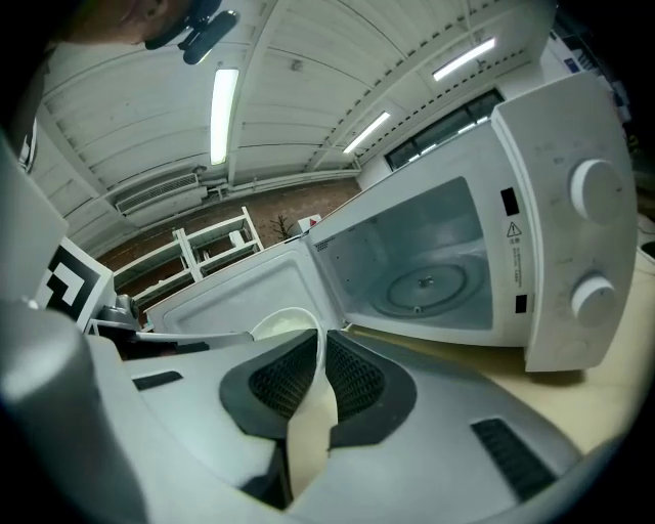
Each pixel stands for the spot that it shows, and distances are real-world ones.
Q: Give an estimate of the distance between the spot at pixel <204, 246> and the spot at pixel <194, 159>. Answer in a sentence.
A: The direct distance between the spot at pixel <204, 246> and the spot at pixel <194, 159> works out to 1391 mm.
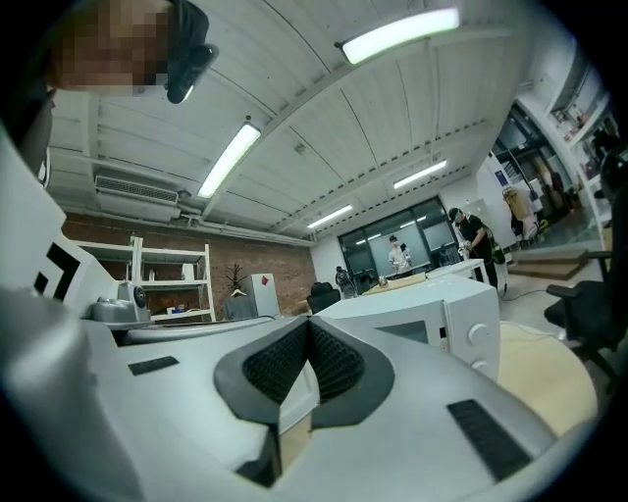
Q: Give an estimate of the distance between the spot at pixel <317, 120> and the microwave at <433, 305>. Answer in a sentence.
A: The direct distance between the spot at pixel <317, 120> and the microwave at <433, 305> works out to 2086 mm.
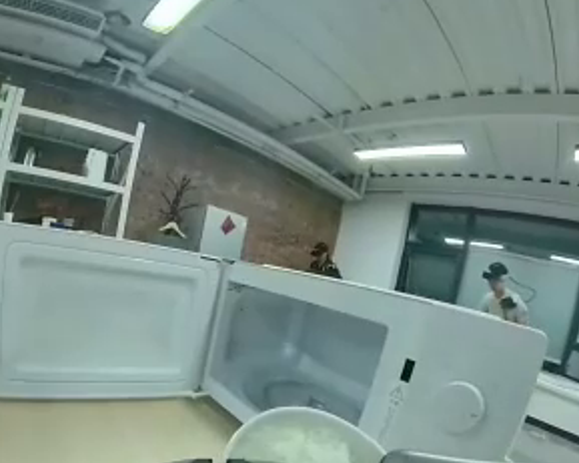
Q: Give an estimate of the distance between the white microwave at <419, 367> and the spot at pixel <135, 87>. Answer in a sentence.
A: The direct distance between the white microwave at <419, 367> and the spot at pixel <135, 87> works out to 3215 mm.
